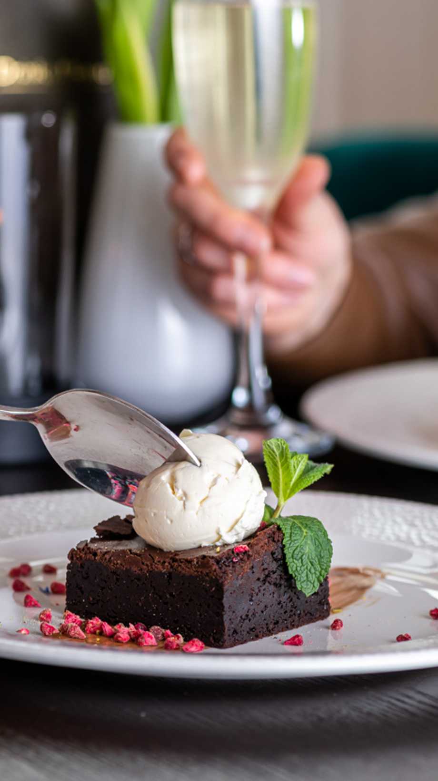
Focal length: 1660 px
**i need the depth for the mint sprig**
approx. 23.2 inches

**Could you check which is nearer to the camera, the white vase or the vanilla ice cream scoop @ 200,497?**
the vanilla ice cream scoop

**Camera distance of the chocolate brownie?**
approx. 22.3 inches

